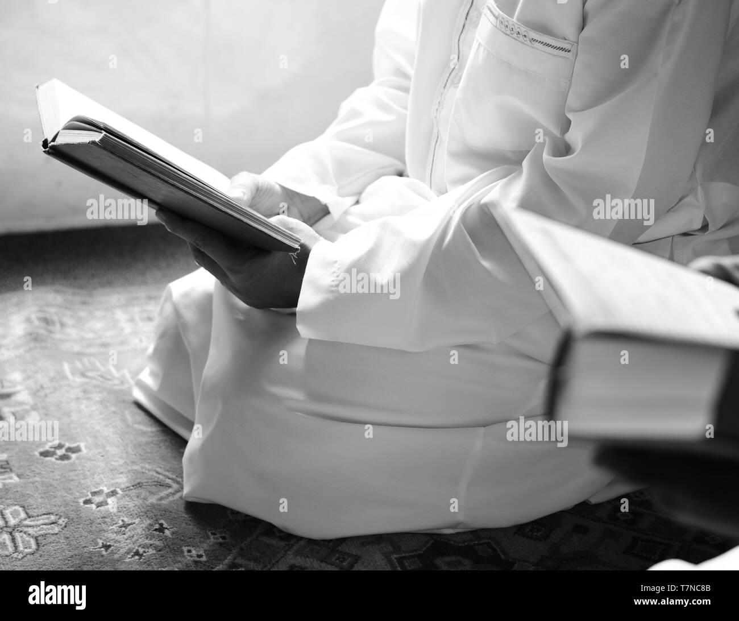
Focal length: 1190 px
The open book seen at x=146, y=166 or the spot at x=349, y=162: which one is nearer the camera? the open book seen at x=146, y=166
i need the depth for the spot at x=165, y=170 roughly 0.891m
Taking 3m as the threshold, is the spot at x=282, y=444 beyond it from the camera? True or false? false
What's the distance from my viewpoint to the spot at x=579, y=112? roughly 0.969m
